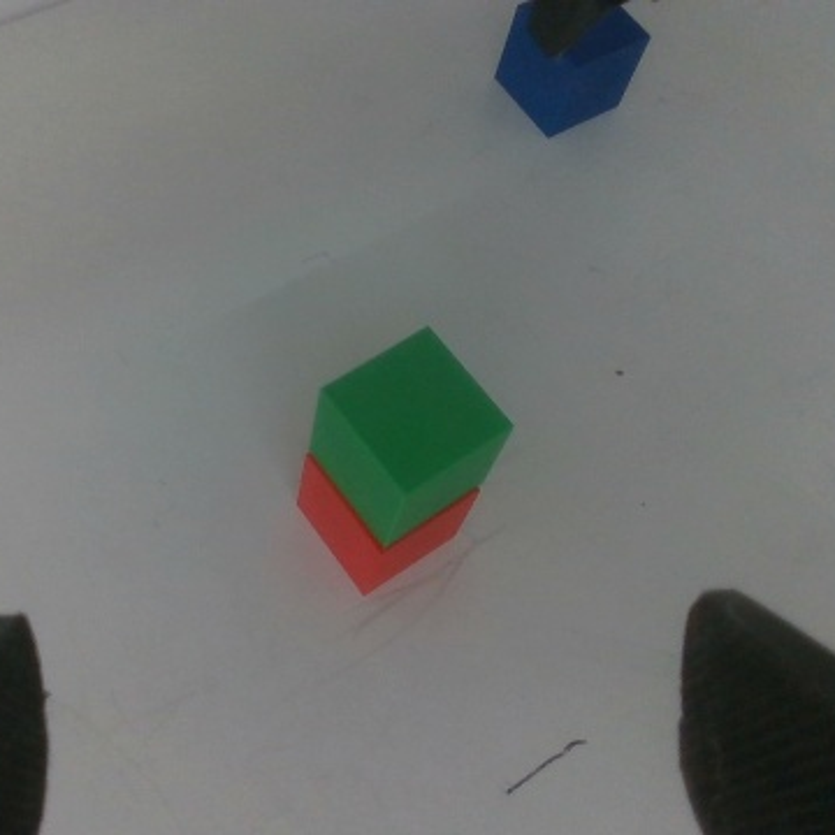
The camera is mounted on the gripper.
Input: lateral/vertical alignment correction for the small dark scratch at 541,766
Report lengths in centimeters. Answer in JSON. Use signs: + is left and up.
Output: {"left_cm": -7.5, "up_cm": -19.6}
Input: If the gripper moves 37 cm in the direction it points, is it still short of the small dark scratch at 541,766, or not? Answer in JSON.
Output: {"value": false}
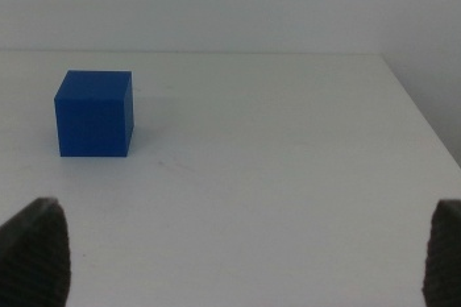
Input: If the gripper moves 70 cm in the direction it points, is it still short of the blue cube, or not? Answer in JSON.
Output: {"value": false}
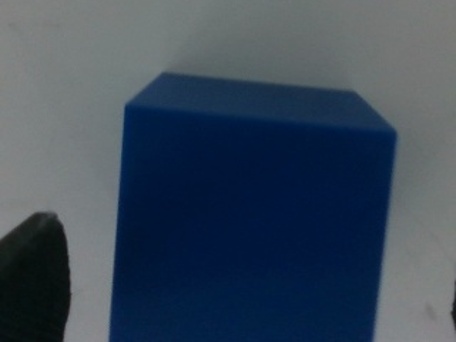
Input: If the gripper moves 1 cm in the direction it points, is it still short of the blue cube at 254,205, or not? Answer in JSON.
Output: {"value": true}
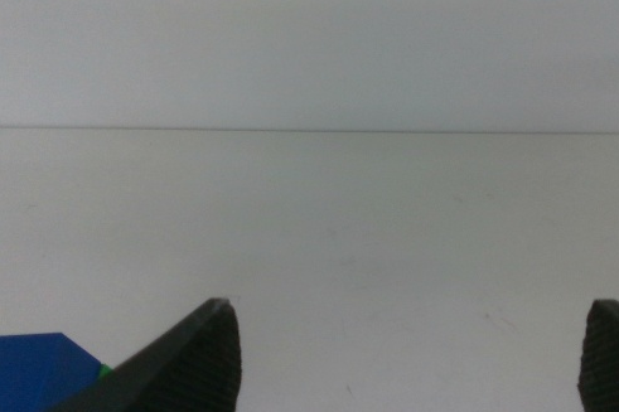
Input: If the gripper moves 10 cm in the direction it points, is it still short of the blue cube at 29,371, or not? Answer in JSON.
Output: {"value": true}
